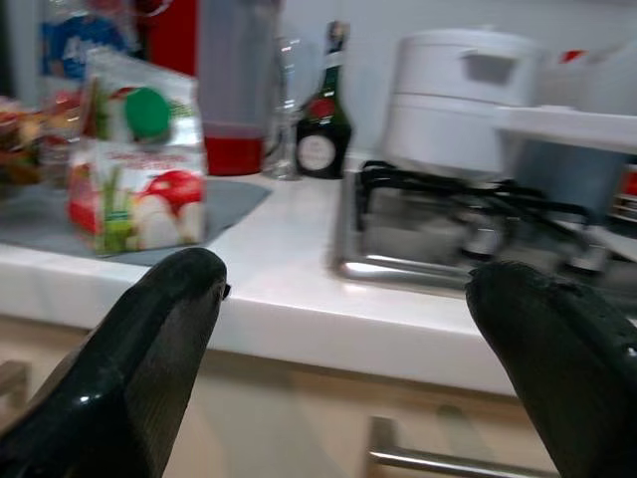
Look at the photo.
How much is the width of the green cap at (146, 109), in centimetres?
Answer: That'd be about 2.7 centimetres.
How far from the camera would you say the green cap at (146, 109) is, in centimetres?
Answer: Maybe 25.4 centimetres.
